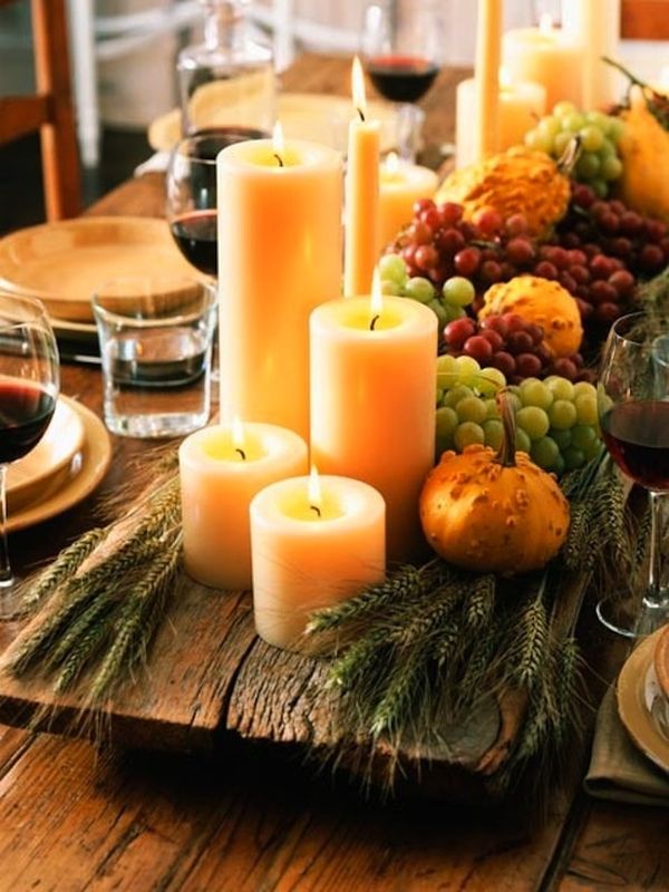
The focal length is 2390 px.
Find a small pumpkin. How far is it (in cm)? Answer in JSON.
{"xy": [493, 506], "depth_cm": 136.7}
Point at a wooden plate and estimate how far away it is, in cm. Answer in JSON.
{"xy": [296, 120], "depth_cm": 239.1}
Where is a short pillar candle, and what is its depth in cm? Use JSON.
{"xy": [311, 551], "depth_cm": 133.7}
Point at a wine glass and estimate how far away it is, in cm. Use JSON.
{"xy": [199, 193], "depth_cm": 181.3}
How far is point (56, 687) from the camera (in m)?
1.325
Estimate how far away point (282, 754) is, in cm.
129.6
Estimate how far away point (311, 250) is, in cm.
145.1
